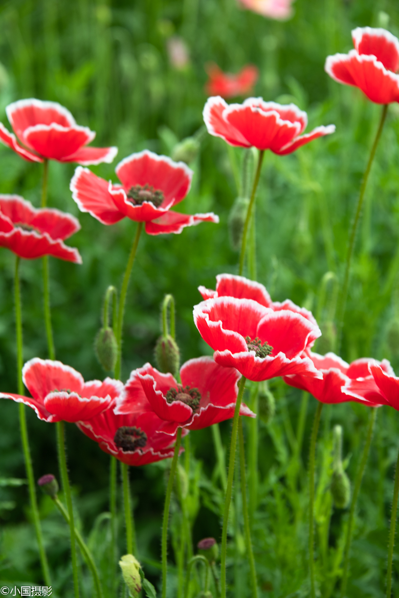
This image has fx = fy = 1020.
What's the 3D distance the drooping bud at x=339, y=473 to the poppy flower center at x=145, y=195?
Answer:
165 millimeters.
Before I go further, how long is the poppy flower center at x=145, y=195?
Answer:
18 millimeters.
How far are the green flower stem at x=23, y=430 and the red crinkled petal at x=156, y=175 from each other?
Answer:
144 millimeters.
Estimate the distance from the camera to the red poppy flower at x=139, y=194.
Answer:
496 millimeters.
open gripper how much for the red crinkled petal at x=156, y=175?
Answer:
38 millimeters.
